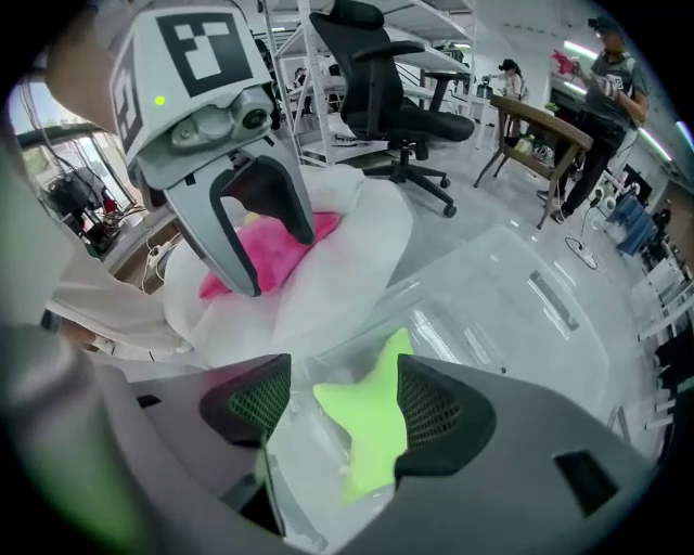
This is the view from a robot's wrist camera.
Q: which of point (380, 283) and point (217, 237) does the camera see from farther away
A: point (380, 283)
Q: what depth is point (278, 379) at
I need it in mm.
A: 76
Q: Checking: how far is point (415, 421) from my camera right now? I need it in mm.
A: 68
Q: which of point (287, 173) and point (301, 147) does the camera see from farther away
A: point (301, 147)
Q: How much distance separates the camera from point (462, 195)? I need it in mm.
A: 914
